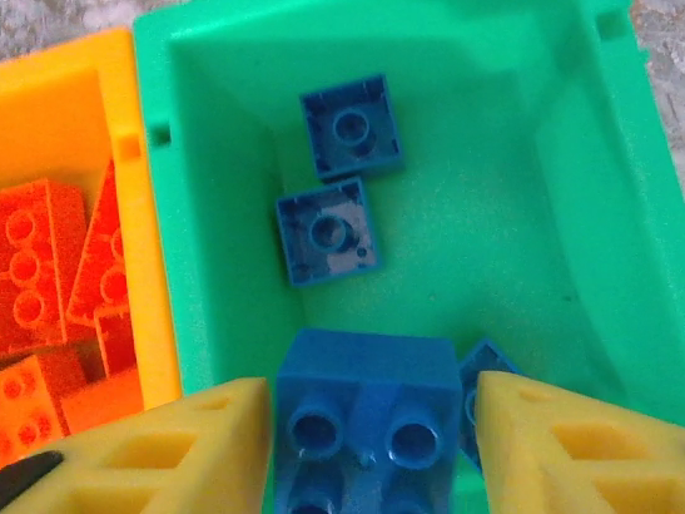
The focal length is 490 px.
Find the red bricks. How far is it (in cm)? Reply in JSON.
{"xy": [23, 265], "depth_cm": 18.9}
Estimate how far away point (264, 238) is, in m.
0.16
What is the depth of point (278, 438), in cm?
8.9
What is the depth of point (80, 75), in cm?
13.3
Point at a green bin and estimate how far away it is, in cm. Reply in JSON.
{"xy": [592, 201], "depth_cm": 13.2}
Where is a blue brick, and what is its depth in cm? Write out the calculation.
Pixel: (367, 408)
Edge pixels: (276, 421), (460, 425)
Size in the image = sqrt((460 - 276)^2 + (425 - 421)^2) = 184 px
Physical size: about 3.3 cm
Depth = focal length * physical size / size in the image = 490 * 3.3 / 184 = 8.8 cm
